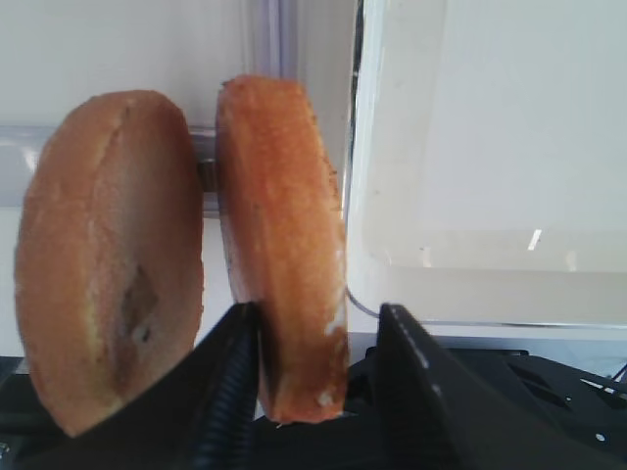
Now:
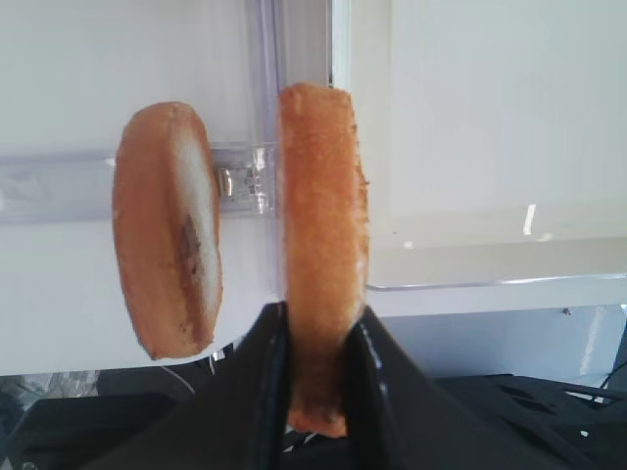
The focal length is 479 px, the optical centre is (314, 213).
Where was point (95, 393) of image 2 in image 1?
hidden
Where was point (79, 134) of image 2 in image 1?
[26, 104]
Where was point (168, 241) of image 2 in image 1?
[93, 329]
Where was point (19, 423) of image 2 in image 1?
out of view
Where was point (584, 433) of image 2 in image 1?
[600, 437]
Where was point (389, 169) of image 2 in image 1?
[426, 175]
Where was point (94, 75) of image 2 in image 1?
[40, 29]
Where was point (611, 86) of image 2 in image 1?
out of view
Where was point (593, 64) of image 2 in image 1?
out of view
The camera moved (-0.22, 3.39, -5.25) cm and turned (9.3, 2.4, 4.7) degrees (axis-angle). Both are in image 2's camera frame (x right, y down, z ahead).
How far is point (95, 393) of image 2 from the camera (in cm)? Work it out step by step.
Match in image 1: hidden, so can't triangulate
Estimated depth ≈ 29.7 cm
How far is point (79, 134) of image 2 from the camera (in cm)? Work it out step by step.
Match in image 1: (26, 104)
Lens distortion: small
Corrected for the turn = (26, 104) rotated by (-9.3, -2.4, -4.7) degrees = (-1, 206)
Disparity in x = -1 − 79 = -80 px
Pixels from centre = -1 − 314 = -315 px
Depth = (focal length × move right − pixels from centre × move ahead) ÷ disparity = (479 × (-0.22) − (-315) × (-5.25)) ÷ (-80) = (-105.38 − 1653.75) ÷ (-80) = -1759.13 ÷ (-80) = 22.0 cm
